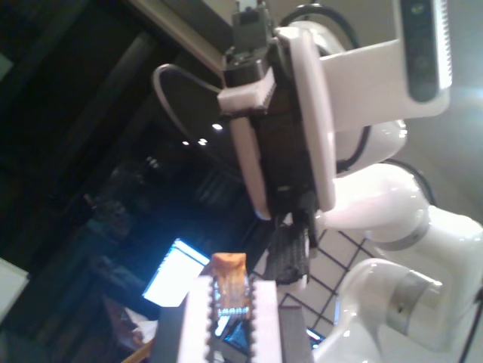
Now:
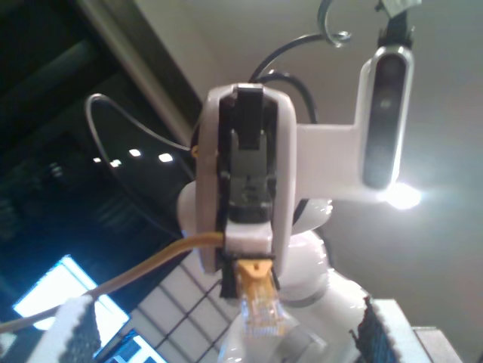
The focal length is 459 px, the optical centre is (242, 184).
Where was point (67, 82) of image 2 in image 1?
[138, 77]
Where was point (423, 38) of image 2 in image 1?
out of view
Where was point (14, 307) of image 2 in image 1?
[144, 295]
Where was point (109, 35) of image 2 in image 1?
[162, 20]
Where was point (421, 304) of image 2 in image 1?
out of view
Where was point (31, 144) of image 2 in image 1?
[122, 145]
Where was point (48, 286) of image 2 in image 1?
[169, 269]
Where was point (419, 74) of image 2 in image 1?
out of view
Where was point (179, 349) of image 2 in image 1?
[303, 304]
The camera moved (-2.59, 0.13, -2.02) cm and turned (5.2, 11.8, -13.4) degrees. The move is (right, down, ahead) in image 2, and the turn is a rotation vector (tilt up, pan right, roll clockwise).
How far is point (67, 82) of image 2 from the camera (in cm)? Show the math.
In image 1: (138, 77)
Lens distortion: small
With the camera's turn undone = (138, 77) rotated by (-5.2, -11.8, 13.4) degrees = (61, 81)
Disparity in x = 61 − 67 = -6 px, too small to triangulate
Depth ≈ 201.0 cm
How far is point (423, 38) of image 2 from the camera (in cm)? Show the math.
In image 1: out of view, so can't triangulate
Depth ≈ 151.5 cm
